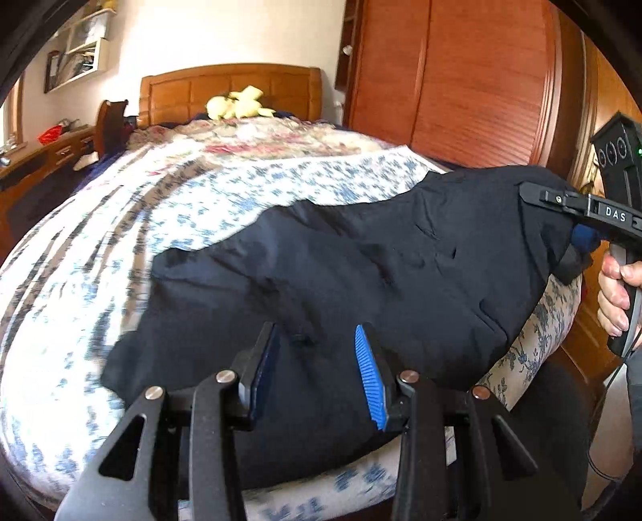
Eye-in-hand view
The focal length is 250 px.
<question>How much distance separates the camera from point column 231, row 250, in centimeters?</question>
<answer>approx. 28 cm</answer>
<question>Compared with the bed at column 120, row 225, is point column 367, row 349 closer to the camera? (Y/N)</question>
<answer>Y</answer>
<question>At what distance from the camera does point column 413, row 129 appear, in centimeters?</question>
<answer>approx. 106 cm</answer>
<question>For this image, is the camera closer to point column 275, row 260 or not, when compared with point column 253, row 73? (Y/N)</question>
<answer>Y</answer>
